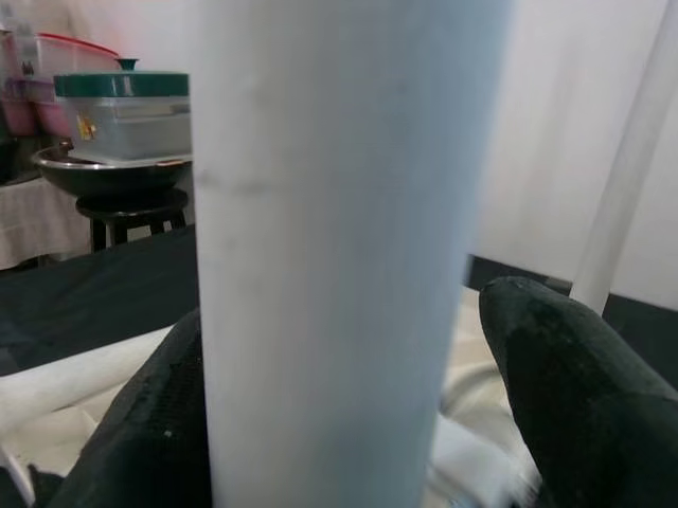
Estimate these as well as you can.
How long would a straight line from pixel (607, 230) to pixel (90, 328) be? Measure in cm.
Roughly 58.1 centimetres

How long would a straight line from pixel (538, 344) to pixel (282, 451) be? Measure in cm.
Roughly 4.6 centimetres

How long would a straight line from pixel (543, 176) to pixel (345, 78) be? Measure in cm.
Roughly 72.6 centimetres

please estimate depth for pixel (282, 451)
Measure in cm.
Roughly 6.0 centimetres

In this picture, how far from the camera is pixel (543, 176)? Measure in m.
Roughly 0.693 metres

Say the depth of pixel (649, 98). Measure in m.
Roughly 0.384 metres

